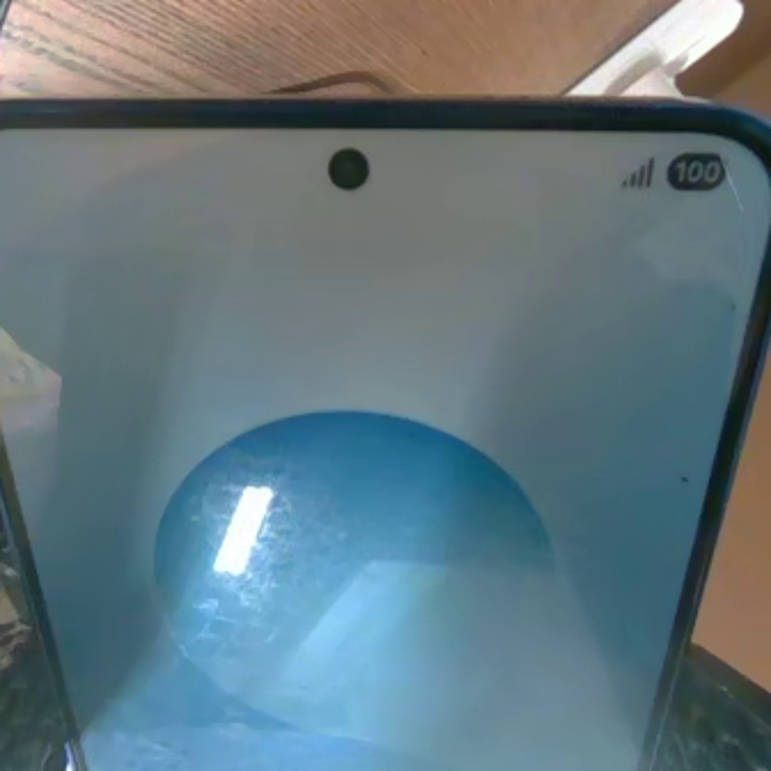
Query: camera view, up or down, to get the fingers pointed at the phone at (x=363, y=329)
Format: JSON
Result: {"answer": "up"}
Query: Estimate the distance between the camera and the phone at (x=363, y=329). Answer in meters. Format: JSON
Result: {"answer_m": 0.071}
